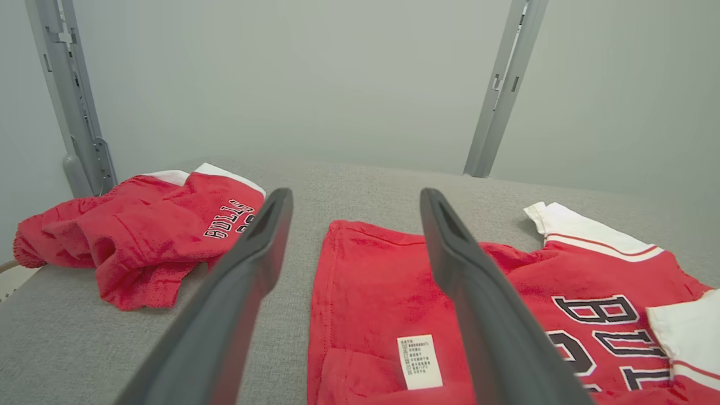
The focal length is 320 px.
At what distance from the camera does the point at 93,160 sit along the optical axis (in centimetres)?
77.8

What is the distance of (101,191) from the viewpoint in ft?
2.74

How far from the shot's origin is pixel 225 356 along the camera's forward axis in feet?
0.20

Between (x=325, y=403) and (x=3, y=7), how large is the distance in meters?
0.80

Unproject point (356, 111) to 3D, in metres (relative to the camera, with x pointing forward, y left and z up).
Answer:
(0.778, 0.008, 0.226)

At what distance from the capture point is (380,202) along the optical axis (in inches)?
16.74

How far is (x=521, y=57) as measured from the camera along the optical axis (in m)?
0.72

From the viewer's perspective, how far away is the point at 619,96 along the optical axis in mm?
767

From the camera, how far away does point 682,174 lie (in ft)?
2.88

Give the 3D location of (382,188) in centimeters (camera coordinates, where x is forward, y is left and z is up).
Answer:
(46.2, -3.2, 2.1)

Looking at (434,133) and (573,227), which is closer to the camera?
(573,227)

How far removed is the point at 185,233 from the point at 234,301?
0.789 ft

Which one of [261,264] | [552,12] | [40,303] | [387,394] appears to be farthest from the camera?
[552,12]

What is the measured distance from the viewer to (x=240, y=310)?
69 mm

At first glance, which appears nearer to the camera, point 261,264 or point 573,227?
point 261,264

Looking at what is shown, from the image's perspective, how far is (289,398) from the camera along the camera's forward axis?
21.9 cm

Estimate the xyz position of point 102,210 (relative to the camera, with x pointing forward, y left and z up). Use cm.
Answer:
(29.5, 25.0, -0.8)

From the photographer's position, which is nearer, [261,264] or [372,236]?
[261,264]

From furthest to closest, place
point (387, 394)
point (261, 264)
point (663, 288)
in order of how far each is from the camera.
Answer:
point (663, 288)
point (387, 394)
point (261, 264)

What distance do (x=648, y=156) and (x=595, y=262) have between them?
0.77 meters

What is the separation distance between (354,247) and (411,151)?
556 mm

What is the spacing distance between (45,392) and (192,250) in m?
0.13

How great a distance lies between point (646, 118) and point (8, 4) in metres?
1.38
